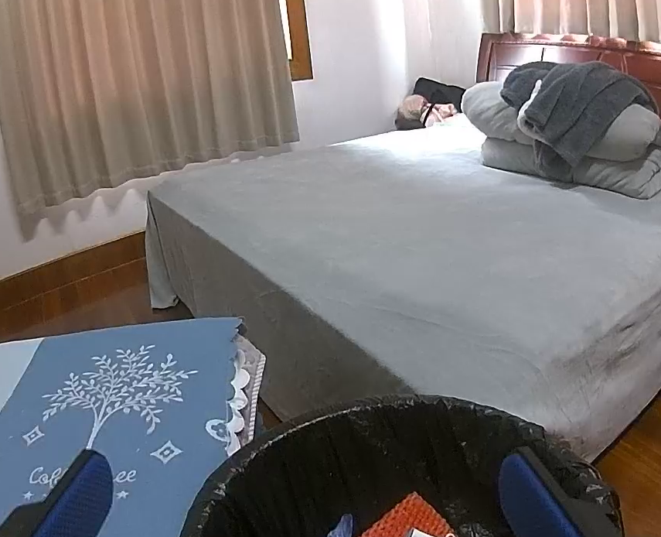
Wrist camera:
Q: 40 cm — is the spot at (309, 319) closer than that to the camera? Reply YES or NO.
A: NO
Q: For this image, determine the depth of the spot at (222, 520).
A: 34.3 cm
Q: What's the depth of the spot at (134, 148) in this frame?
A: 213.3 cm
